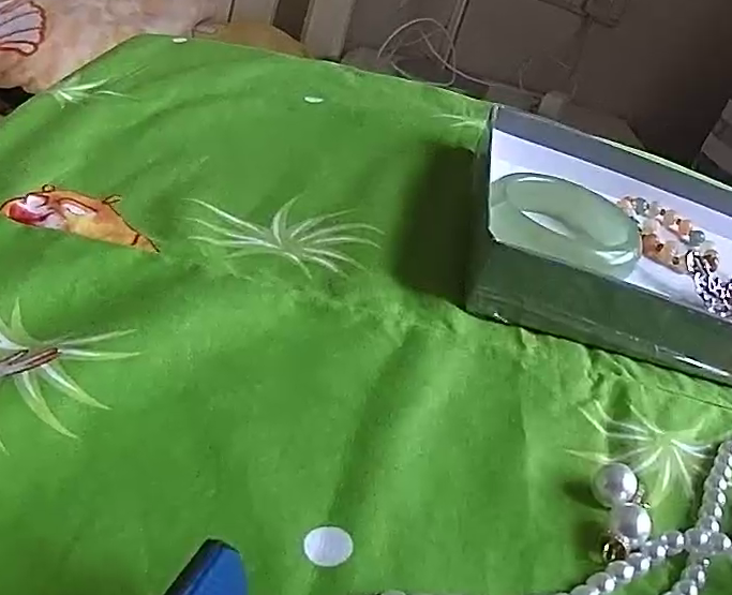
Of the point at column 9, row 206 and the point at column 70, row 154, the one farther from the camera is the point at column 70, row 154.
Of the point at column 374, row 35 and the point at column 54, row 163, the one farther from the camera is the point at column 374, row 35.
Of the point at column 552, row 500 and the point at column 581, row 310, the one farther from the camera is the point at column 581, row 310.
